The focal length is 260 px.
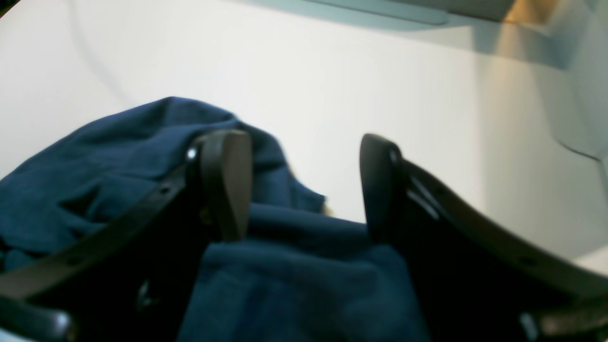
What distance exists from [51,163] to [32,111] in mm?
105

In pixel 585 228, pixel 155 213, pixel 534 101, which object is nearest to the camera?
pixel 155 213

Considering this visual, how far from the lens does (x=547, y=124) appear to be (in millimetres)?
350

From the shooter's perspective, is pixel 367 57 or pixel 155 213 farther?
pixel 367 57

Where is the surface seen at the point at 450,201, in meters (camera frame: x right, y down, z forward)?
(0.039, 0.008, 0.071)

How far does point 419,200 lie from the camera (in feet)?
0.25

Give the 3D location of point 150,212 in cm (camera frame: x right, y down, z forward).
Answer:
(-4.1, 1.1, 6.8)

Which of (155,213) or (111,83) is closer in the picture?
(155,213)

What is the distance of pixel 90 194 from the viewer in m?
0.22

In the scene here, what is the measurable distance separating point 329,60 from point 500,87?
10.19 inches

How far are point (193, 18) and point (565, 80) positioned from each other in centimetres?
59.7

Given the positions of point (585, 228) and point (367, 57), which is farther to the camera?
point (367, 57)

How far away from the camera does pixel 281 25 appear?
0.43m

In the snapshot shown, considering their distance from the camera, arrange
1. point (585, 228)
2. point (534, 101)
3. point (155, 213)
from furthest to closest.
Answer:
point (534, 101), point (585, 228), point (155, 213)

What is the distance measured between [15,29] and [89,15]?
0.315ft

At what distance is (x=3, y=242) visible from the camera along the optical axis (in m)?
0.20

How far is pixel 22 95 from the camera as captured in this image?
0.30 metres

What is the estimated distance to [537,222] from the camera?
26.9cm

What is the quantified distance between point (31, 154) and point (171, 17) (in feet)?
0.93

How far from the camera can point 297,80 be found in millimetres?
360

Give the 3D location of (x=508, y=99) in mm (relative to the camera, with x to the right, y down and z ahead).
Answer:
(294, -103, 372)

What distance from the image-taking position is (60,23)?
38.1cm

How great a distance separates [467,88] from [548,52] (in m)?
0.22
